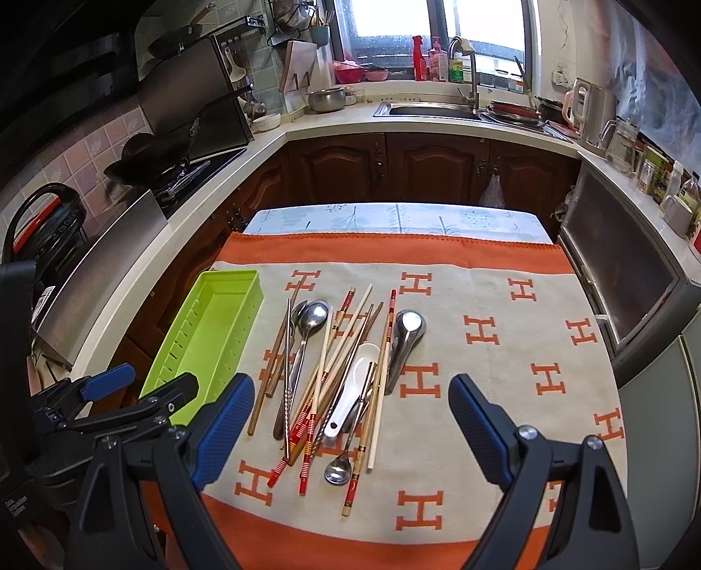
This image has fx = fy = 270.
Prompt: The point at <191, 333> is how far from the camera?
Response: 14.5 in

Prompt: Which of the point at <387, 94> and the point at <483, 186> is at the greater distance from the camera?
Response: The point at <387, 94>

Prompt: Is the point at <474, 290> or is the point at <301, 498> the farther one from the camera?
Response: The point at <474, 290>

